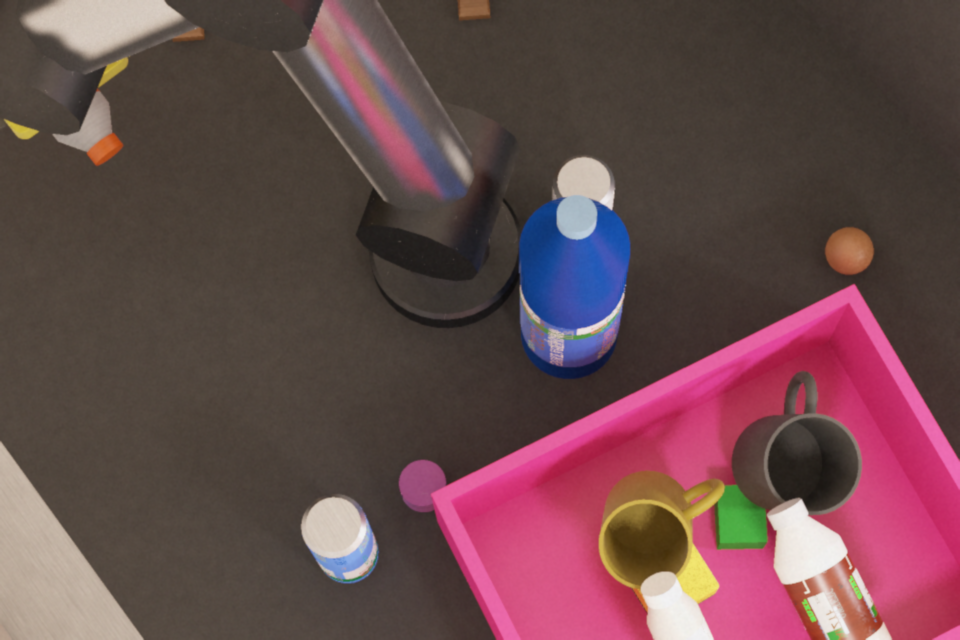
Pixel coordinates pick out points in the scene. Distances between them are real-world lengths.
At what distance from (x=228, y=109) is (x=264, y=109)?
0.034m

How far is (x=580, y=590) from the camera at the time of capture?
5.403ft

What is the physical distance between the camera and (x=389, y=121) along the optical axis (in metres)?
1.392

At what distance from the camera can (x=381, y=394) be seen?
1707mm

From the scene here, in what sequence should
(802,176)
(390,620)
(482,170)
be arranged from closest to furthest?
1. (482,170)
2. (390,620)
3. (802,176)

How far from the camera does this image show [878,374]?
5.283ft

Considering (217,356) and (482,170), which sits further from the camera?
(217,356)

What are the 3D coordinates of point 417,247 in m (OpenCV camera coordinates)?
(-0.051, -0.060, 1.552)

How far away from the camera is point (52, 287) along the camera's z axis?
174.5 cm

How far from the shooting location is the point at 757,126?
5.821ft

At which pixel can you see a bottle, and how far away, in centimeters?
(672, 610), 149.7 centimeters

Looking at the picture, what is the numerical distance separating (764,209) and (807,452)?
0.806 ft

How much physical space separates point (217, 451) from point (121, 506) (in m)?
0.097

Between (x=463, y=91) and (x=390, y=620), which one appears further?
(x=463, y=91)

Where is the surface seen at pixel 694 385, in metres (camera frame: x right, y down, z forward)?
(0.182, 0.056, 1.603)

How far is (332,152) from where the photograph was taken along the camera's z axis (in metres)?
1.778

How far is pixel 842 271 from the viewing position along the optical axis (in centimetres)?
170.6

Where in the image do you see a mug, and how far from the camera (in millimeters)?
(797, 456), 1635 millimeters

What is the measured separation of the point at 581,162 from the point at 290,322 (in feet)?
1.027
